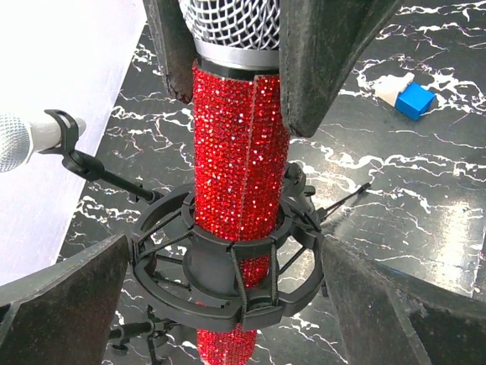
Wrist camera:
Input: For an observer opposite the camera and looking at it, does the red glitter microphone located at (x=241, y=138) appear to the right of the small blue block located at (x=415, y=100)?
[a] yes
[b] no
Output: a
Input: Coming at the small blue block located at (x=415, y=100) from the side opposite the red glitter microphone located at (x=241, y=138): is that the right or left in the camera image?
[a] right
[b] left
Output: a
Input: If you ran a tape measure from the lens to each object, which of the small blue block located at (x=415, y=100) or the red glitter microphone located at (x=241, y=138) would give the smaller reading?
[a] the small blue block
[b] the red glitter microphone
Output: b
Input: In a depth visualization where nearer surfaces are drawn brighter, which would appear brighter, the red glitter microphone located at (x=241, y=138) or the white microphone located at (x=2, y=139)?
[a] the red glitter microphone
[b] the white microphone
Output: a
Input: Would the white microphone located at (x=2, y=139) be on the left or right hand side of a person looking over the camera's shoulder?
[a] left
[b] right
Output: a
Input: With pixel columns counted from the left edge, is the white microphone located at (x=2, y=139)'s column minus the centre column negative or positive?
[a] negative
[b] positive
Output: a
